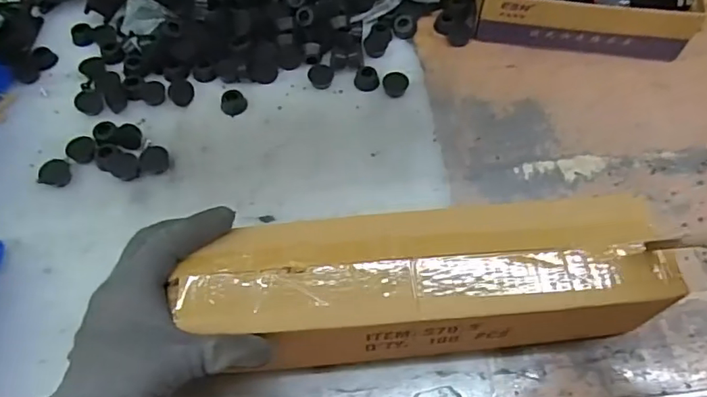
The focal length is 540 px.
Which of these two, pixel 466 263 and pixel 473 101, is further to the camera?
pixel 473 101

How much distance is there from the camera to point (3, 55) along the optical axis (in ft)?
1.716

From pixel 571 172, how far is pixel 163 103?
0.382m

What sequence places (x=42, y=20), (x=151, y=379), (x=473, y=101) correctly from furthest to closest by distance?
(x=42, y=20)
(x=473, y=101)
(x=151, y=379)

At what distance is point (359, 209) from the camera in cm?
45.6

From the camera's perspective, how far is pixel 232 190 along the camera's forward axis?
0.466 m

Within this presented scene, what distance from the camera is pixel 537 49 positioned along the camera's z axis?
1.805 ft

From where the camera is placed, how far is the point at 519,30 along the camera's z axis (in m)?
0.535

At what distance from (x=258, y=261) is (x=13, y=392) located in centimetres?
21.1

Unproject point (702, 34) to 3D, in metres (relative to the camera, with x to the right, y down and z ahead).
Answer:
(0.363, -0.170, 0.560)

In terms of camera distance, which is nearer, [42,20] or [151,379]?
[151,379]

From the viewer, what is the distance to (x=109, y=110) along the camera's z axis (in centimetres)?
50.8

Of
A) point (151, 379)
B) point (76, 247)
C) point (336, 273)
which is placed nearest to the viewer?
point (151, 379)

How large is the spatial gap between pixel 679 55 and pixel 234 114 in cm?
44.7

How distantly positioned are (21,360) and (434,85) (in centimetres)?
41.4

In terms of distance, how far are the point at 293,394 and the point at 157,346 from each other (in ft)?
0.372

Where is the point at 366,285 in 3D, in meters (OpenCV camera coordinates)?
(0.008, 0.054, 0.335)

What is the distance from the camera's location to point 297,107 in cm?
51.4

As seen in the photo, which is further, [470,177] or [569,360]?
[470,177]

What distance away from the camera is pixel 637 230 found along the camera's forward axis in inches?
14.12

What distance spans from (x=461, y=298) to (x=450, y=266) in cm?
2.1

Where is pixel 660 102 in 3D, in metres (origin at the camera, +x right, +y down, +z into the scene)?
(0.294, -0.092, 0.516)

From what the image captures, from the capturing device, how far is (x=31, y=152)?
485mm
